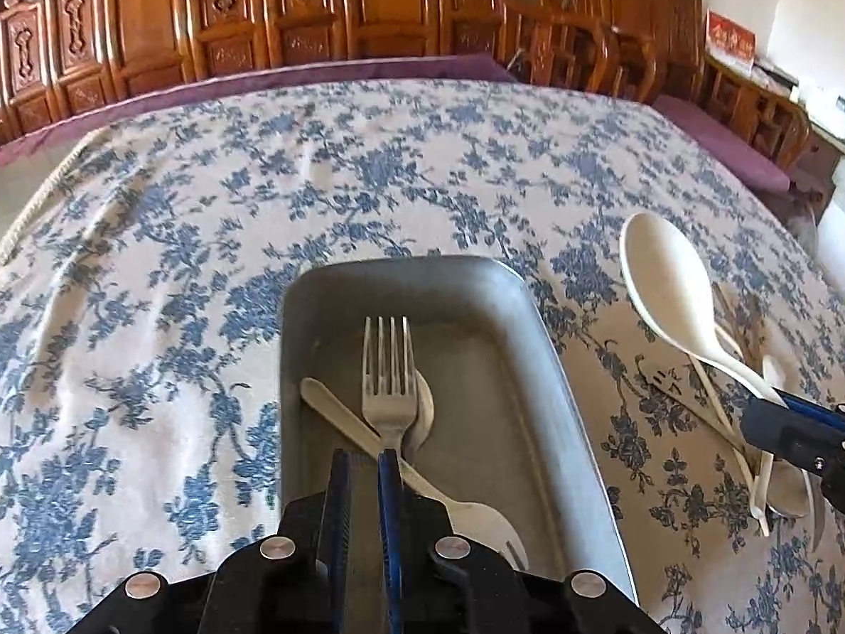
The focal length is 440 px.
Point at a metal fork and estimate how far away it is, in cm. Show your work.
Position in the image: (387, 366)
Endpoints: (362, 385), (416, 385)
Size in pixels = 416 − 362 = 54 px
Physical size ≈ 2.7 cm
Depth = focal length × physical size ÷ size in pixels = 440 × 2.7 ÷ 54 = 22.0 cm
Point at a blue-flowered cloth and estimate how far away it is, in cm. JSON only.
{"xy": [95, 430], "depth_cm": 22.2}
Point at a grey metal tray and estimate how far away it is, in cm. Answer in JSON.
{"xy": [506, 443], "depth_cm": 21.5}
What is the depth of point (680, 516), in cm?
18.2
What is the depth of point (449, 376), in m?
0.241
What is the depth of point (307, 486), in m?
0.204
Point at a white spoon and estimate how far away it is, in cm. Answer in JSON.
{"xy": [664, 273], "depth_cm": 14.9}
